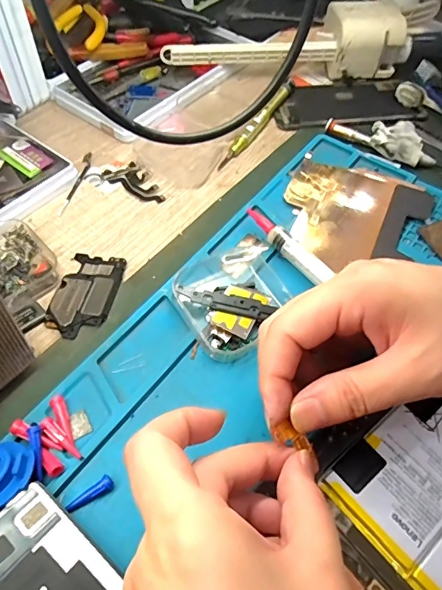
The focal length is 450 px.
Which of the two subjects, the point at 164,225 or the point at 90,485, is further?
the point at 164,225

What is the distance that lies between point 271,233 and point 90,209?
0.139 meters

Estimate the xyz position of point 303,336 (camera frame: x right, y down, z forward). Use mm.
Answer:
(37, 19, 201)

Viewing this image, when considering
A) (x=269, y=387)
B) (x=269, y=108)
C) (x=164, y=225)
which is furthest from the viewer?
(x=269, y=108)

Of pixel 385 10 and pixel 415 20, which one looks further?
pixel 415 20

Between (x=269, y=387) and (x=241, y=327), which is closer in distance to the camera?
(x=269, y=387)

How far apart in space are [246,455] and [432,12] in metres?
0.488

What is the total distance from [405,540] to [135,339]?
17.4cm

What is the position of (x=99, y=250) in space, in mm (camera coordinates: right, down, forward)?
(-84, -31, 312)

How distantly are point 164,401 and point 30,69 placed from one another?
0.306m

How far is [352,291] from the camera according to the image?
0.637ft

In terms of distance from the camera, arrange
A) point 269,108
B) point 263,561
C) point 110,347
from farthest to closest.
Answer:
point 269,108, point 110,347, point 263,561

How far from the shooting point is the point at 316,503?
0.566 feet

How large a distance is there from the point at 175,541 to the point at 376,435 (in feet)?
0.443

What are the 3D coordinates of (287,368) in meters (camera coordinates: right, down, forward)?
(0.030, 0.034, 0.204)

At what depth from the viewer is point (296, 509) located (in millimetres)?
170

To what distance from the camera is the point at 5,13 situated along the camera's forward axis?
1.111 feet

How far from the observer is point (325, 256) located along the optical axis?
0.309 m

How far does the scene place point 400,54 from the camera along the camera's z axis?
428 millimetres

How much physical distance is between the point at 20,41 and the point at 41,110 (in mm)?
59

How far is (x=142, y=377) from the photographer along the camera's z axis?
25.0cm

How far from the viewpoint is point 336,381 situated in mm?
201

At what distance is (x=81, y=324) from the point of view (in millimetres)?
271
